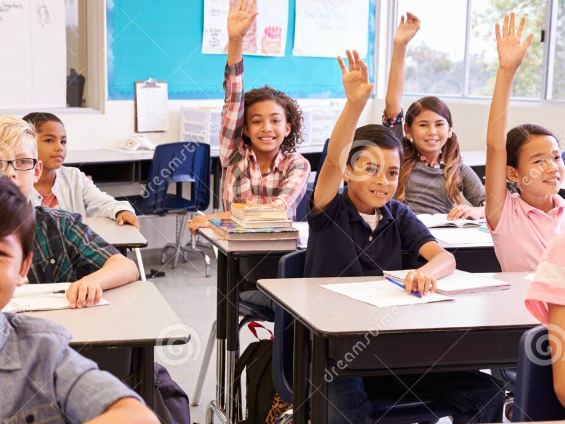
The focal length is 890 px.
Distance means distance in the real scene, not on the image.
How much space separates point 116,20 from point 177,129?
0.89m

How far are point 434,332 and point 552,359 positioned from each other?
1.73 feet

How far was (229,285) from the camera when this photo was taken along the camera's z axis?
10.4 feet

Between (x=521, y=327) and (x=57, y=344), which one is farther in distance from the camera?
(x=521, y=327)

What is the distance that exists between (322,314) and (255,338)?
2.15 m

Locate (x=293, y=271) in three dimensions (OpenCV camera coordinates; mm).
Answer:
(34, 186, 2768)

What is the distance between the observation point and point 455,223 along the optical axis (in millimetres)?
3623

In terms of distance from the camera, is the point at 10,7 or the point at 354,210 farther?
the point at 10,7

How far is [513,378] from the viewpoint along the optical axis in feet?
8.85

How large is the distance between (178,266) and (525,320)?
436 centimetres

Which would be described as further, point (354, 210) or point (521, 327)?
point (354, 210)

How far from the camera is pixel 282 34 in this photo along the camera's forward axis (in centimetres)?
724

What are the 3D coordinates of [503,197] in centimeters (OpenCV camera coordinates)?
(71, -4, 287)

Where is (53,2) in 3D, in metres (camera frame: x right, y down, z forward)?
(-1.54, -1.40, 6.09)

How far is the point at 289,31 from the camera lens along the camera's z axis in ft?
23.9

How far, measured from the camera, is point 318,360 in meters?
2.13

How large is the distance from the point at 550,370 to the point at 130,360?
930mm

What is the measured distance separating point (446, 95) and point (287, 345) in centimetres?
549

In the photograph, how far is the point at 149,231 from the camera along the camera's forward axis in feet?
21.6

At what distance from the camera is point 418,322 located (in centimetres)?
212

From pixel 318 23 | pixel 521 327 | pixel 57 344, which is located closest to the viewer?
pixel 57 344

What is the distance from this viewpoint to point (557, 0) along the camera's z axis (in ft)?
22.2

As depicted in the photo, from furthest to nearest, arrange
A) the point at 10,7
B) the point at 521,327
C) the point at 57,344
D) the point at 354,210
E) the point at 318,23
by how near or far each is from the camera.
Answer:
the point at 318,23, the point at 10,7, the point at 354,210, the point at 521,327, the point at 57,344
